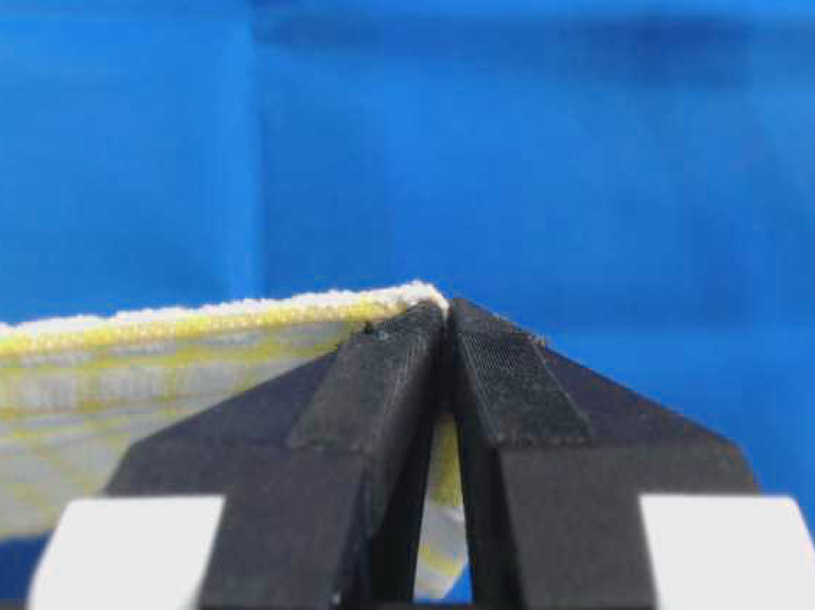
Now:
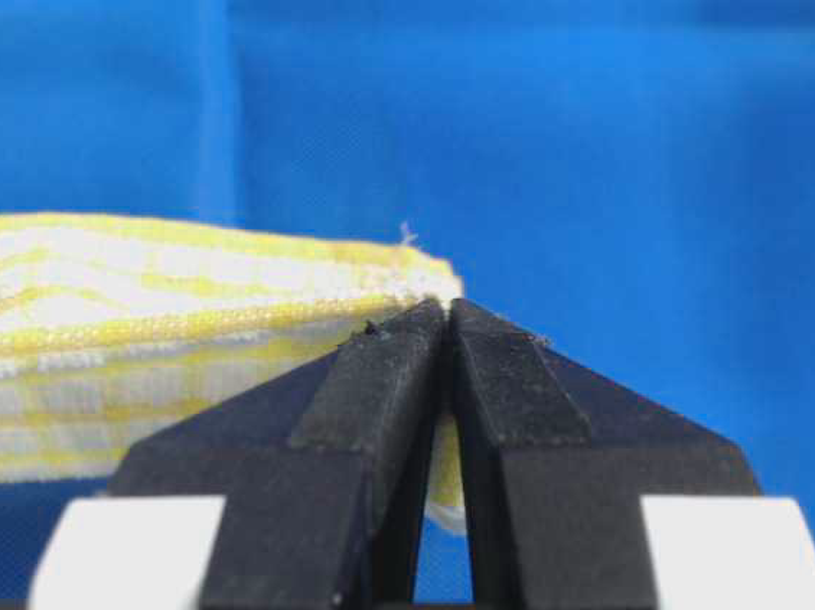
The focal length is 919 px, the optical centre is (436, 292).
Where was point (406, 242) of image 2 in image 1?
hidden
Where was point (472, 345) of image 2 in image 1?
on the gripper
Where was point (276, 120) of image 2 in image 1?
hidden
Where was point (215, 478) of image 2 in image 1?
on the gripper
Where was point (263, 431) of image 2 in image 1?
on the gripper
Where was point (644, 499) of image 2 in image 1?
on the gripper
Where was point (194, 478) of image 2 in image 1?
on the gripper
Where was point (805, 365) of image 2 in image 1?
out of view
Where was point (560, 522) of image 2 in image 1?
on the gripper
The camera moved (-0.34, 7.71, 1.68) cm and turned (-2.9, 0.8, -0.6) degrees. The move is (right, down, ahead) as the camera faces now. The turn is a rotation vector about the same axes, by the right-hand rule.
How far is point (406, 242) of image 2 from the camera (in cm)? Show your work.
In image 1: hidden, so can't triangulate
Depth by eye: about 24.8 cm
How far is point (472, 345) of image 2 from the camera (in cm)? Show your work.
In image 1: it moves with the camera, so can't triangulate
Depth by eye: about 12.3 cm
